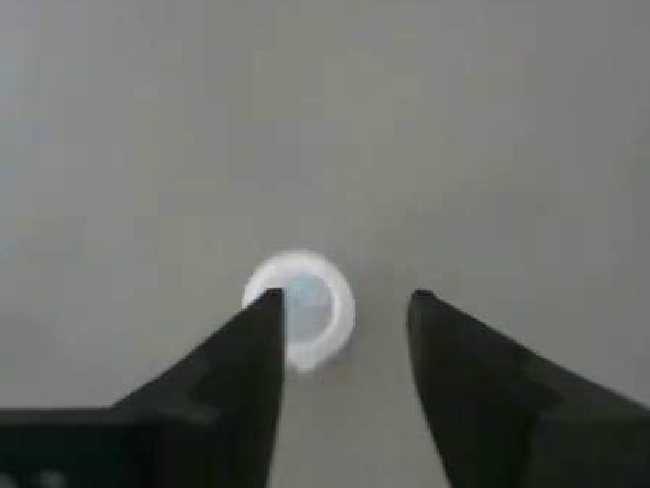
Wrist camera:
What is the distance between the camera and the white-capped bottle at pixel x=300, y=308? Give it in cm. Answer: about 13.7 cm
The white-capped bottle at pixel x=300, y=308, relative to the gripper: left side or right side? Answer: left
